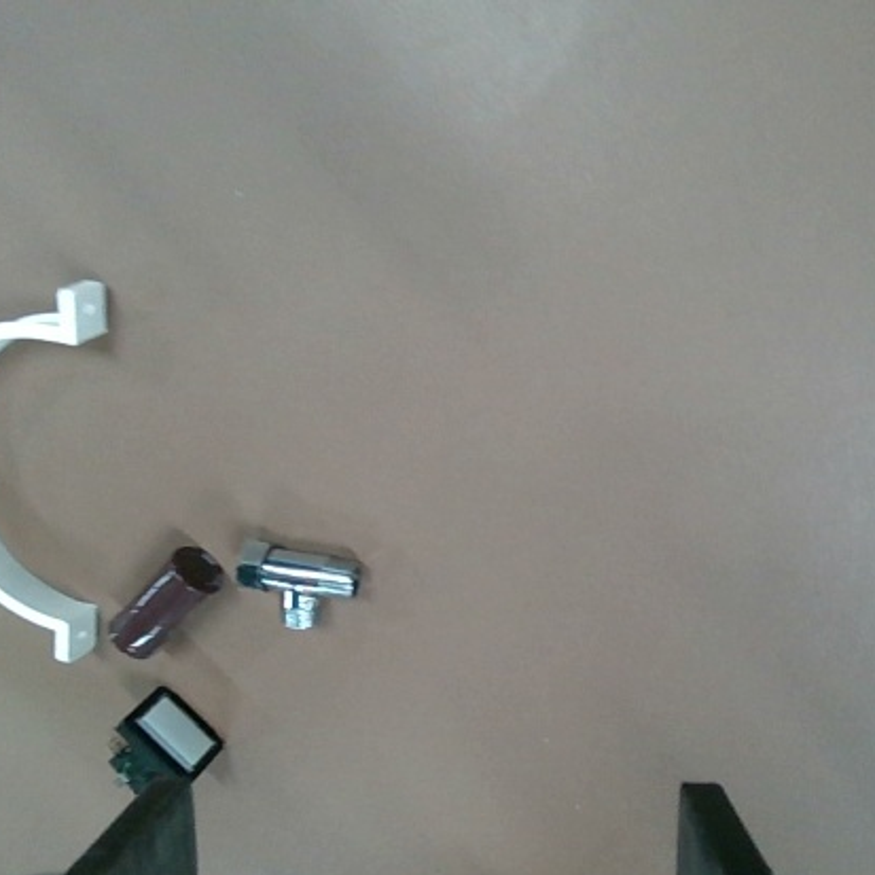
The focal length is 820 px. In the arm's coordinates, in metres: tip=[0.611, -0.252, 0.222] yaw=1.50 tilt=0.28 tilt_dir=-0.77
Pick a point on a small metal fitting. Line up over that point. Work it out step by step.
Small metal fitting: at (308, 577)
Spot straight below the gripper: (553, 505)
Error right in the image: about -0.117 m
Error up in the image: about -0.034 m
Image right, in the arm's axes = (cos(yaw), sin(yaw)) = (cos(1.50), sin(1.50)) = (0.071, 0.997)
Image up, in the arm's axes = (-sin(yaw), cos(yaw)) = (-0.997, 0.071)
Move = error right * image right + error up * image up = -0.117 * (0.071, 0.997) + (-0.034) * (-0.997, 0.071) = (0.026, -0.119) m
New position = tip + move = (0.611, -0.252) + (0.026, -0.119) = (0.637, -0.371) m
Distance to move = sqrt(0.026^2 + (-0.119)^2) = 0.122 m
Lined up already (within 0.02 m)? 0.122 >= 0.02, so no
